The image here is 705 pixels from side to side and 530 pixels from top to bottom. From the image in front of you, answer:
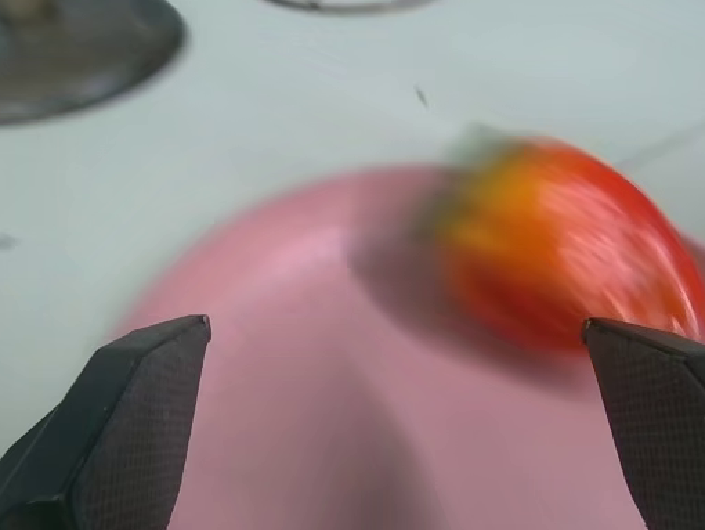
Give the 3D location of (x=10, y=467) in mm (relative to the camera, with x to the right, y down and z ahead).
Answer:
(-38, 23, 59)

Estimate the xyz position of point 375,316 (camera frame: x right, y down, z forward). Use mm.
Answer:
(8, 17, 183)

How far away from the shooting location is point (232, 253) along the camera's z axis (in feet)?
0.63

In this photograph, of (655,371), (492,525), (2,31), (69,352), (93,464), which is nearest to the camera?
(93,464)

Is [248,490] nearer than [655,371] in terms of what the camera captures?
No

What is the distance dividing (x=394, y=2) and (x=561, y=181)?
0.27 m

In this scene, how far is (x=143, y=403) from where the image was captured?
71mm

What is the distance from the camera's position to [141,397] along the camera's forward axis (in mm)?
71

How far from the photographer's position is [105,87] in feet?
0.98

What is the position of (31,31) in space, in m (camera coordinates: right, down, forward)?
(-0.187, -0.136, 0.319)

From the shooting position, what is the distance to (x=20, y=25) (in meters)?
0.32

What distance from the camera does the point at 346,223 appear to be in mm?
209

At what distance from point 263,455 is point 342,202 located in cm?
10.1

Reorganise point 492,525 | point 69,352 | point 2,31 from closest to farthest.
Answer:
point 492,525
point 69,352
point 2,31

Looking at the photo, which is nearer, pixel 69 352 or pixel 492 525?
pixel 492 525

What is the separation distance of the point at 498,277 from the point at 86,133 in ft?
0.72

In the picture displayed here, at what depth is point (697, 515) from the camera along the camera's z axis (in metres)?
0.07

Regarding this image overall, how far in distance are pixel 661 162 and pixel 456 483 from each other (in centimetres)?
19.3

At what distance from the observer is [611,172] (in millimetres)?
169

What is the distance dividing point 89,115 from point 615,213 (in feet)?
0.84

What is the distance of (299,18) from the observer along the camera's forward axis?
1.198 ft

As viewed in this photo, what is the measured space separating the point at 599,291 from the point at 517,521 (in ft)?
0.21

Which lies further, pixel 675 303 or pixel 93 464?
pixel 675 303
